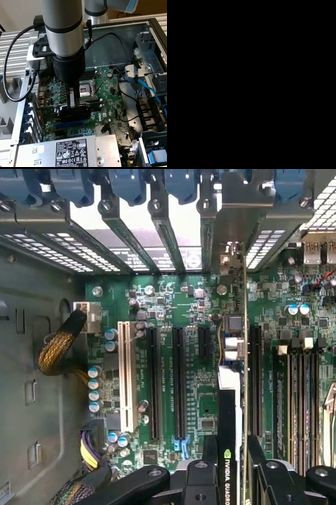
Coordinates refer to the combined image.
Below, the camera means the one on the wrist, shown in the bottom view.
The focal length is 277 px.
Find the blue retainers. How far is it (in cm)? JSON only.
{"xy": [127, 184], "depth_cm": 10.0}
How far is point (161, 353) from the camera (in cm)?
22.4
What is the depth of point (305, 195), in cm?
11.2
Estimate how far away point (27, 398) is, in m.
0.16
